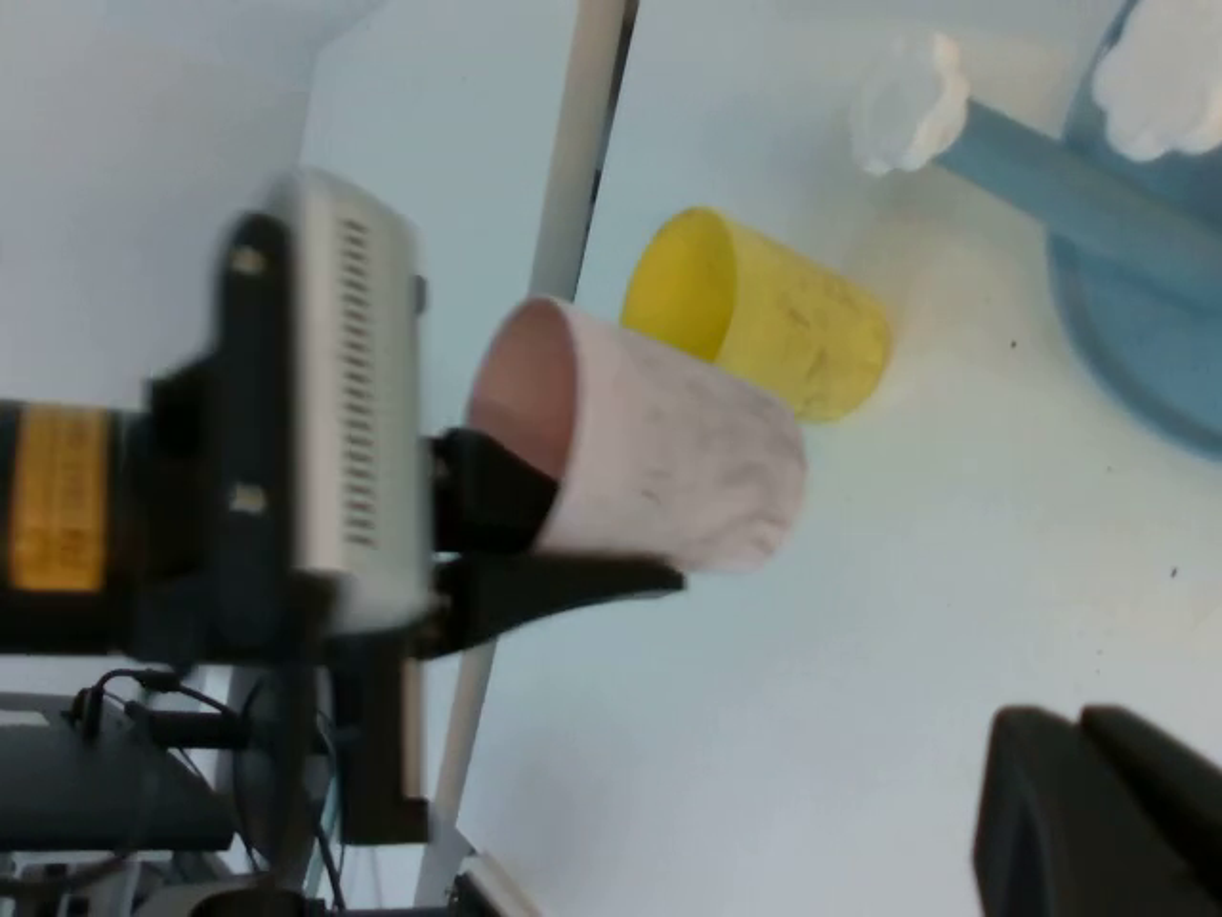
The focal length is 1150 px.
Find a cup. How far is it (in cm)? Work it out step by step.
Pixel: (718, 291)
Endpoints: (644, 253), (878, 377)
Span in pixels = sqrt((878 - 644)^2 + (377 - 253)^2) = 265 px
Actual span: about 10.4 cm
Distance from the camera = focal length * actual span / span in pixels = 1150 * 10.4 / 265 = 45.1 cm
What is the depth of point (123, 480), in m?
0.261
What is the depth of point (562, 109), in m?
0.751
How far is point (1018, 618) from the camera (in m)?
0.387
